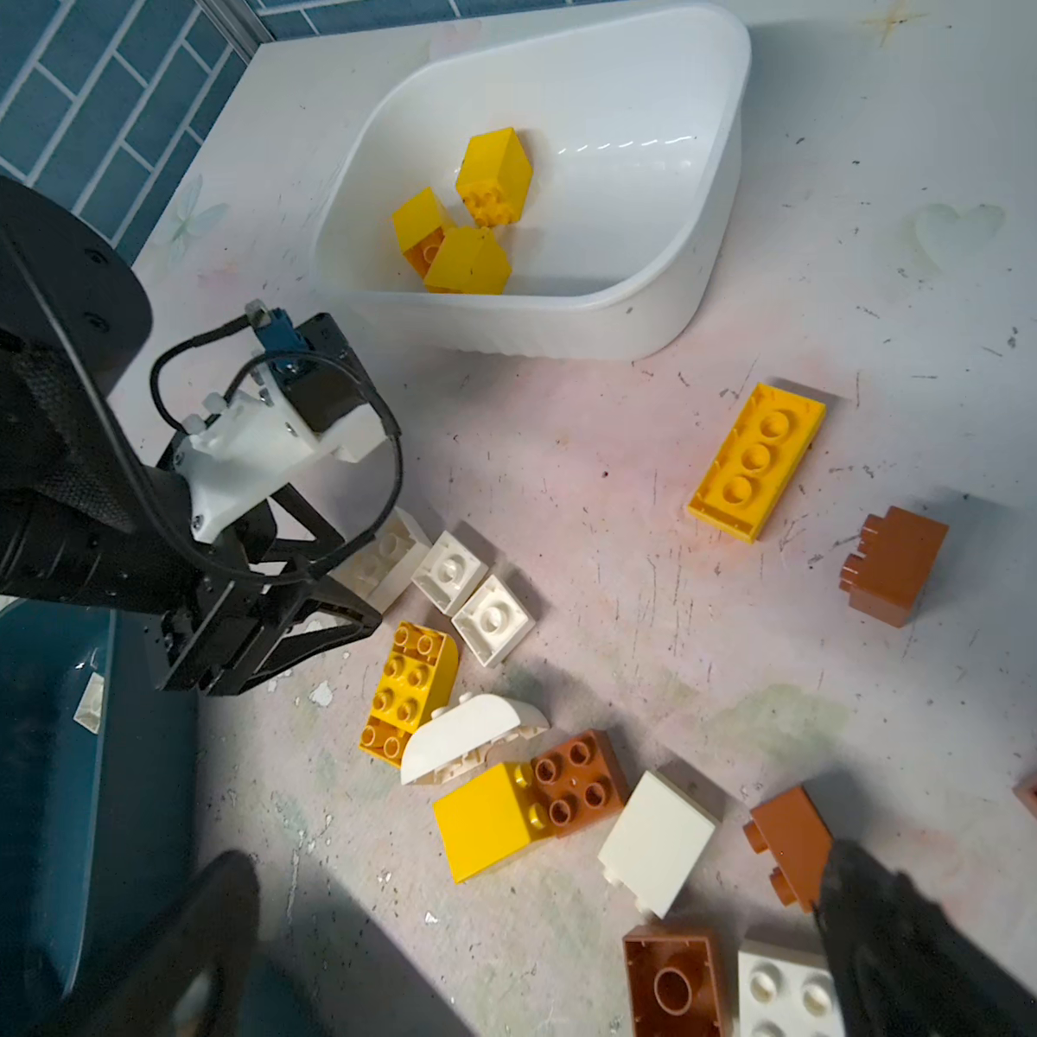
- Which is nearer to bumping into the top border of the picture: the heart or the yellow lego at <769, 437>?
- the heart
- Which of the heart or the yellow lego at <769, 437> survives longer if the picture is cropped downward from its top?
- the yellow lego
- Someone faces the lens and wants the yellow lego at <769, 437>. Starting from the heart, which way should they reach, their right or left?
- right
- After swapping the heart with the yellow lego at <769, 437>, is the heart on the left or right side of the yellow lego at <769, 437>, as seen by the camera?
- left
